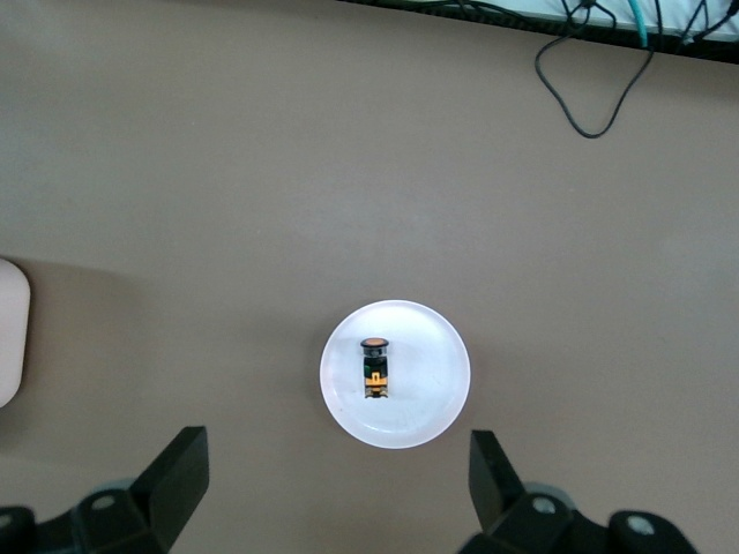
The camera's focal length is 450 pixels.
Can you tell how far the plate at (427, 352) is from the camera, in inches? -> The camera is 22.2 inches from the plate at (427, 352).
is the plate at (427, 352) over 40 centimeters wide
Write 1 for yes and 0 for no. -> 0
